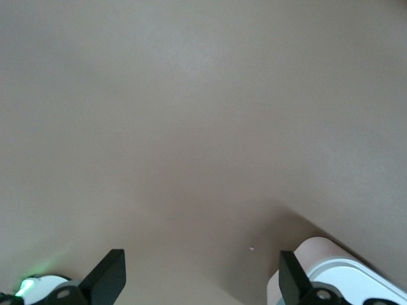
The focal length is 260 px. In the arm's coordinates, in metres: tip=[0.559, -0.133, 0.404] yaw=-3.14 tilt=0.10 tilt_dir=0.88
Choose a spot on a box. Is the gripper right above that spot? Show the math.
Box: at (338, 272)
Where the gripper would land: (226, 162)
Offset right in the picture ≈ 0.189 m
Offset up in the picture ≈ -0.160 m
Picture right, in the arm's axes = (cos(yaw), sin(yaw)) = (cos(-3.14), sin(-3.14)) = (-1.000, -0.002)
Picture up, in the arm's axes = (-sin(yaw), cos(yaw)) = (0.002, -1.000)
Move = offset right · picture right + offset up · picture up = 0.189 · (-1.000, -0.002) + (-0.160) · (0.002, -1.000) = (-0.189, 0.160) m
New position = tip + move = (0.559, -0.133) + (-0.189, 0.160) = (0.370, 0.027) m
Distance to move = √((-0.189)² + 0.160²) = 0.248 m
Lined up (within 0.02 m)? 0.248 ≥ 0.02, so no
